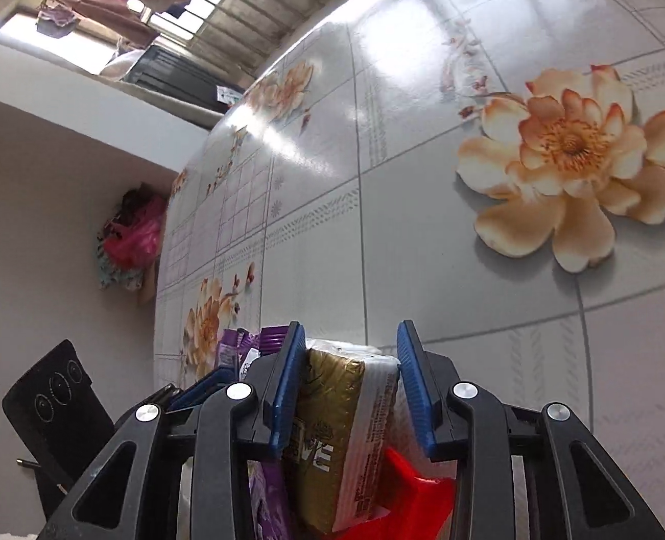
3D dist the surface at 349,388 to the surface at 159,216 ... 1303 millimeters.
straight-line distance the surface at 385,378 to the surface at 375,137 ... 154 millimeters.
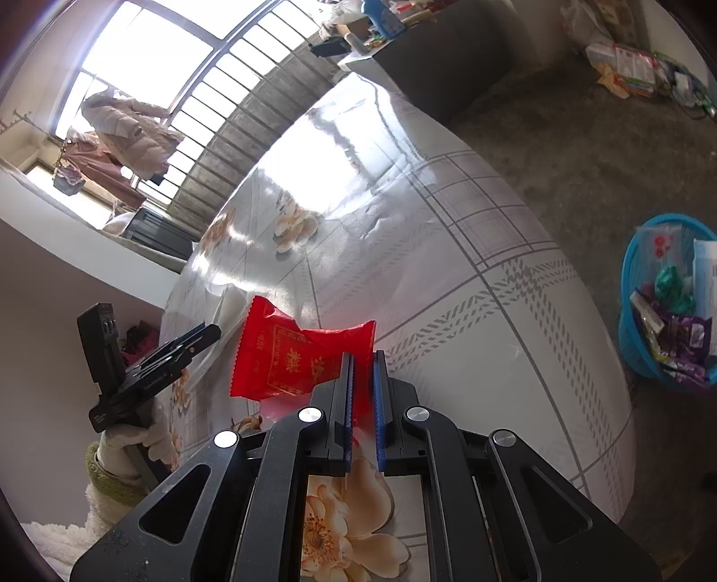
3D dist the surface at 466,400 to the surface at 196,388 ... 327 millimeters.
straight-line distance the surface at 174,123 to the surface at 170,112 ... 119 millimeters.
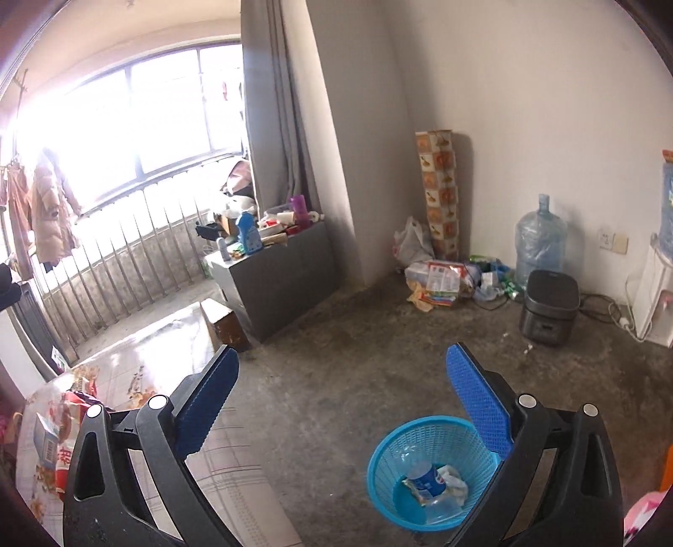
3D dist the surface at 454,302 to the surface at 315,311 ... 688 millimeters.
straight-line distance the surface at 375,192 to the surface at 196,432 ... 1364 millimeters.
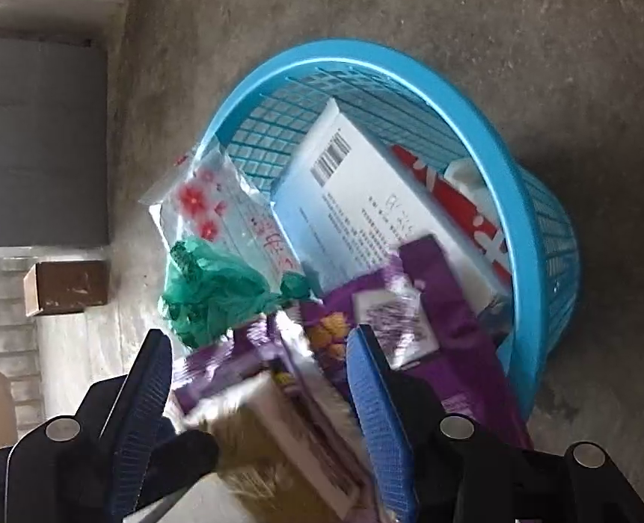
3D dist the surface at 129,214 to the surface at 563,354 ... 940 millimeters.
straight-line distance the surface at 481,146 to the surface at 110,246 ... 1101 millimeters.
